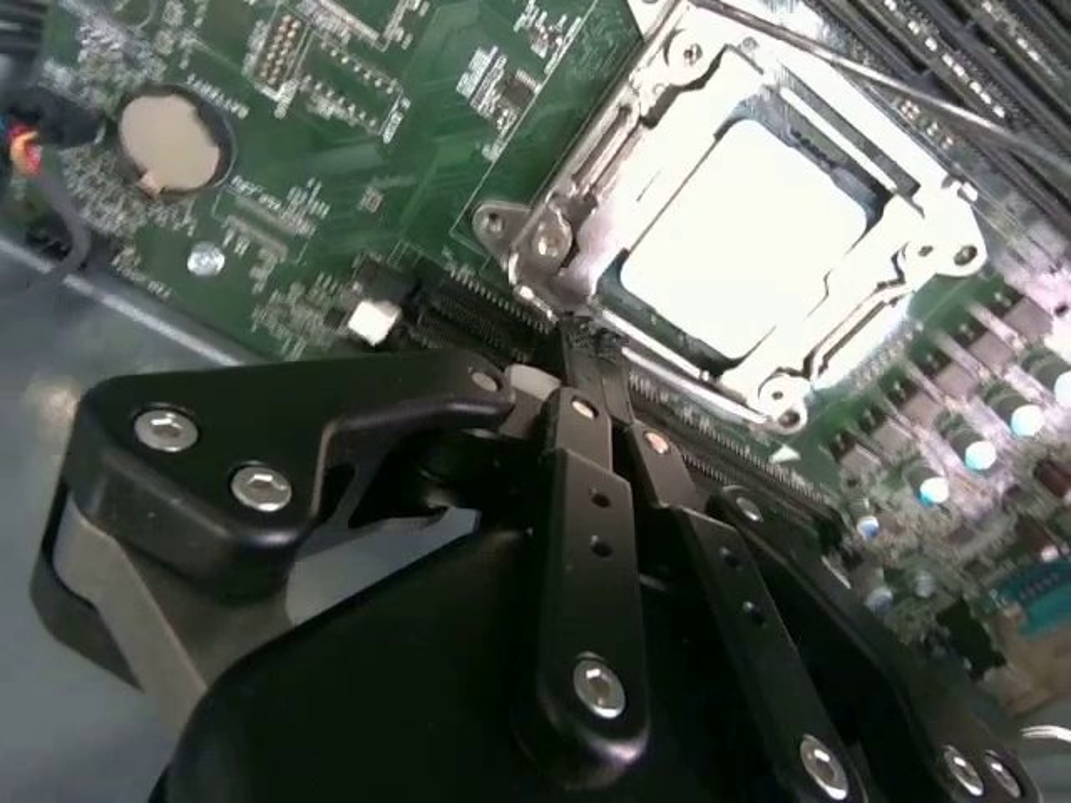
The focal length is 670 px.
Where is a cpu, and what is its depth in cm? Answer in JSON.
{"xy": [747, 235], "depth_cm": 14.3}
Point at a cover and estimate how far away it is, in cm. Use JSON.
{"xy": [578, 201], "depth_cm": 14.3}
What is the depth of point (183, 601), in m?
0.07
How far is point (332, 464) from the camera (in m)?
0.09
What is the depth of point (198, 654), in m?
0.06
